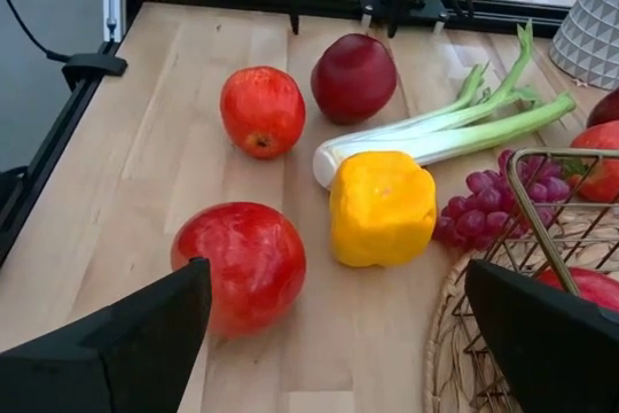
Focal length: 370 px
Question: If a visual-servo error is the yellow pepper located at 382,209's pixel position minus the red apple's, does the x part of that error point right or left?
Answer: right

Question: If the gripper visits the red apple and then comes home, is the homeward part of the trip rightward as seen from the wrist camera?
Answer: yes

